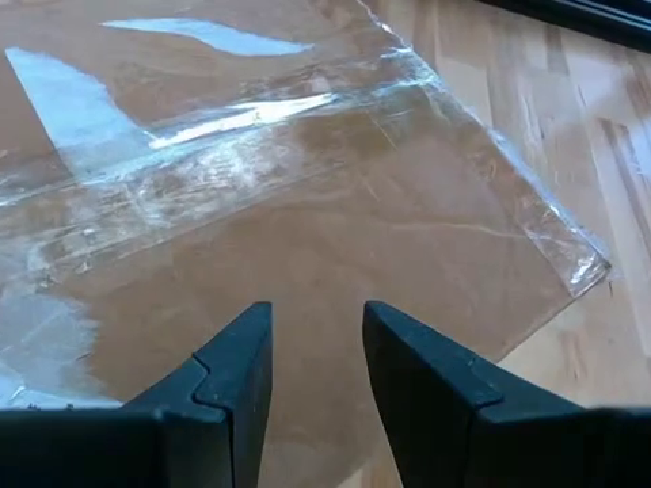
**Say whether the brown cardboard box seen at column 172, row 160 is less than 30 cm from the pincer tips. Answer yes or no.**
Yes

